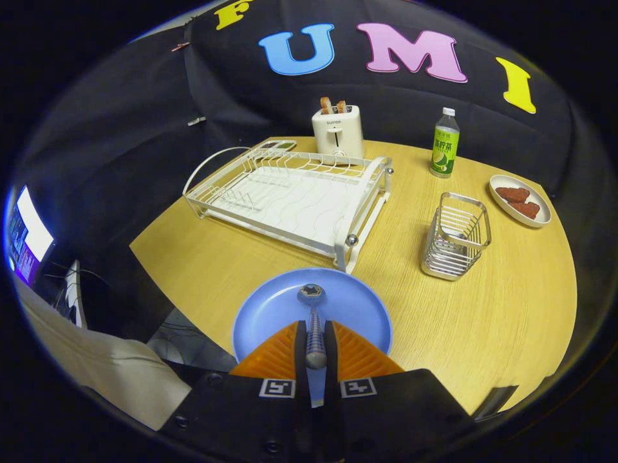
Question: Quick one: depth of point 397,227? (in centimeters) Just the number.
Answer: 35.4

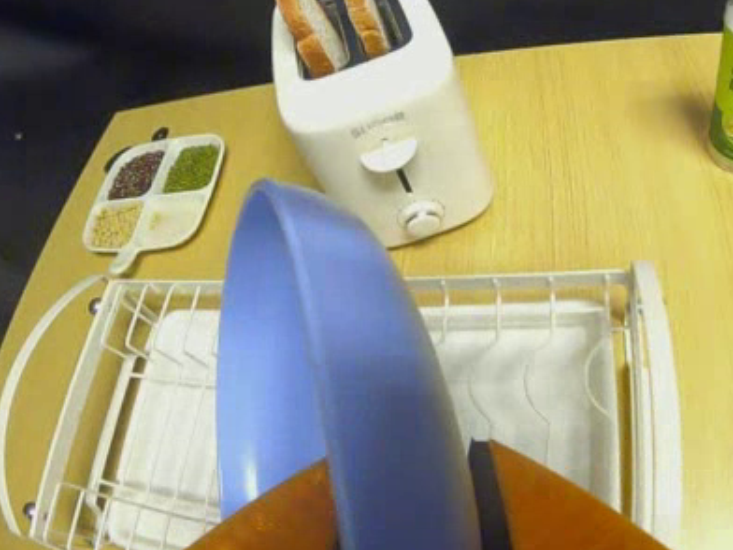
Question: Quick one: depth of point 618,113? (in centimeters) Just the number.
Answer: 49.0

